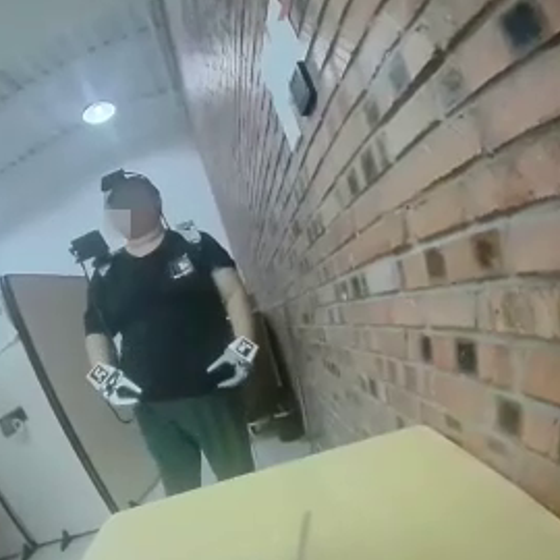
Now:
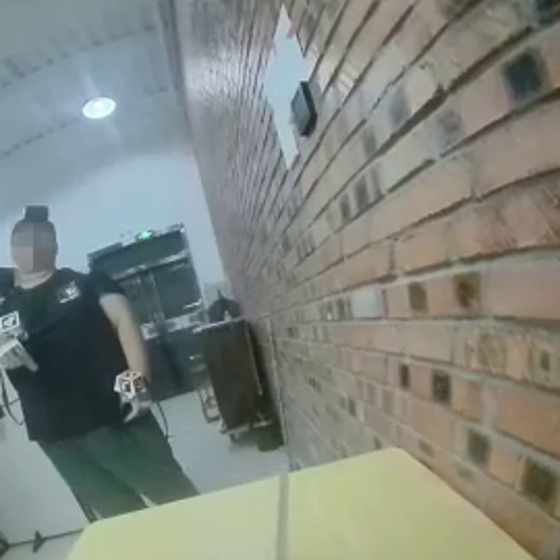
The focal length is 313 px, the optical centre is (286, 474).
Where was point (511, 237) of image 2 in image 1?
[528, 189]
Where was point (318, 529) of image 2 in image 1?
[342, 512]
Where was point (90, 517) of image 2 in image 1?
[113, 512]
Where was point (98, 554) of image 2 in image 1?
[115, 548]
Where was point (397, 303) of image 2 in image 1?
[414, 273]
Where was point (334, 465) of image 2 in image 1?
[357, 447]
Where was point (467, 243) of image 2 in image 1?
[483, 201]
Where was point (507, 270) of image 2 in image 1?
[526, 224]
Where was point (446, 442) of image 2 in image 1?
[475, 414]
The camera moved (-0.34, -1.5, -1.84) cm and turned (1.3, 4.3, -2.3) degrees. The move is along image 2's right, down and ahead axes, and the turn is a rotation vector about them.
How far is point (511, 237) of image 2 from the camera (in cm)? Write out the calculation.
Same point in image 1: (528, 189)
Lens distortion: too large to triangulate
Estimated depth ≈ 20.4 cm
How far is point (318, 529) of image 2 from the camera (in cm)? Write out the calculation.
Same point in image 1: (342, 512)
Lens distortion: small
With the camera's turn undone = (342, 512) rotated by (-1.3, -4.3, 2.3) degrees = (316, 521)
Parallax in y = 521 - 529 = -8 px, too small to triangulate
Estimated depth ≈ 40.6 cm
